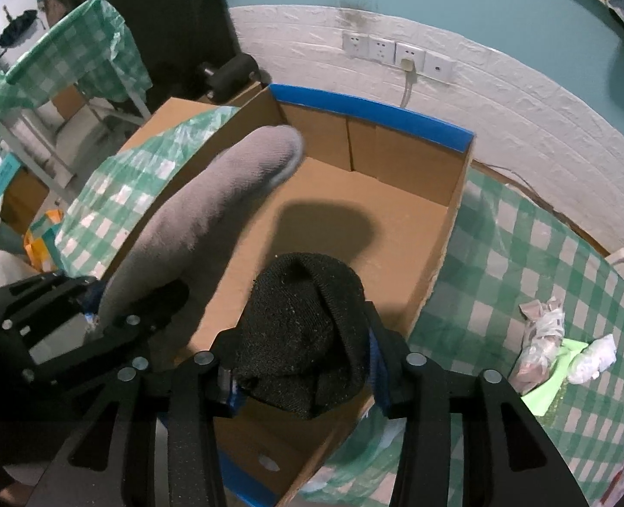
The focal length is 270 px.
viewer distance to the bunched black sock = 78 millimetres.
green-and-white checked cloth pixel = [536, 256]
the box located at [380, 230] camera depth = 277 millimetres.
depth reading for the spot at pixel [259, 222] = 308 millimetres.
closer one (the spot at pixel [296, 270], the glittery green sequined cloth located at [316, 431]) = Not visible.
